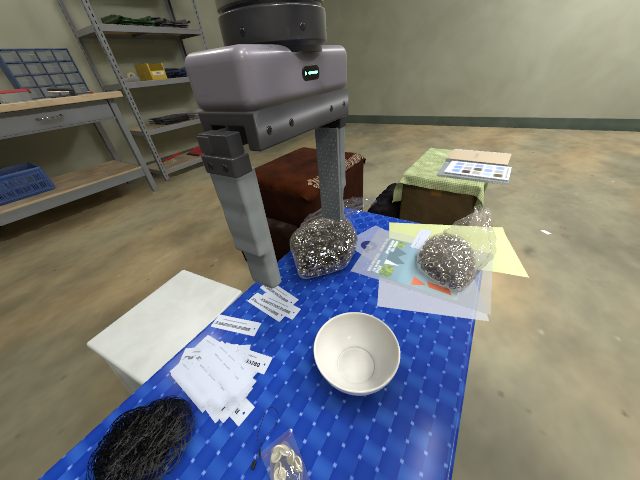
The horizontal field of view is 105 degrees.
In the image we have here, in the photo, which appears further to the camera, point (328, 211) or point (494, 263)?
point (494, 263)

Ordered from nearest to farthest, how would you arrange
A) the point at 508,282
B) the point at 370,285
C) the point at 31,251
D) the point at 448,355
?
the point at 448,355, the point at 370,285, the point at 508,282, the point at 31,251

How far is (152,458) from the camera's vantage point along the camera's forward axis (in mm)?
363

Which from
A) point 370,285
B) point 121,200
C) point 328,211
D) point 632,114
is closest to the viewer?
point 328,211

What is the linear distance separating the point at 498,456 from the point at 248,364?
673 millimetres

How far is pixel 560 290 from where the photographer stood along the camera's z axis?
3.331 feet

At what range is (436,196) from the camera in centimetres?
126.8

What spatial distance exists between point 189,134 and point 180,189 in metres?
1.133

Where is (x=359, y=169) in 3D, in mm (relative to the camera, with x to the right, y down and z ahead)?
(210, -374, 1306)

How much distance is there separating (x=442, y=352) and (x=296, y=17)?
54.9 cm

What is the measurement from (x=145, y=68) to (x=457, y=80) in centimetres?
348.5

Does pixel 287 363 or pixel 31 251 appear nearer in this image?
pixel 287 363

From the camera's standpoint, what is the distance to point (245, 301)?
2.068 ft

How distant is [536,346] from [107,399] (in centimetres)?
144.3

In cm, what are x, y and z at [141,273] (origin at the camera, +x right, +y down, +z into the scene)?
(-96.4, 18.1, 132.9)

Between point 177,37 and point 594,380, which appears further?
point 177,37

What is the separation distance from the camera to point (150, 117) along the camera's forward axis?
103.48 inches

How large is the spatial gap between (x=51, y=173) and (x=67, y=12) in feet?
4.221

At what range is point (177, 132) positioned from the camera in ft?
9.491

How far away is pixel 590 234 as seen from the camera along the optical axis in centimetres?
128.9

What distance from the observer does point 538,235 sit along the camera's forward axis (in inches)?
51.87

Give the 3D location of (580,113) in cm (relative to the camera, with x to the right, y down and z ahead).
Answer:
(288.6, -140.2, 272.7)

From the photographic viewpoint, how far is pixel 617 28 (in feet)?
7.618
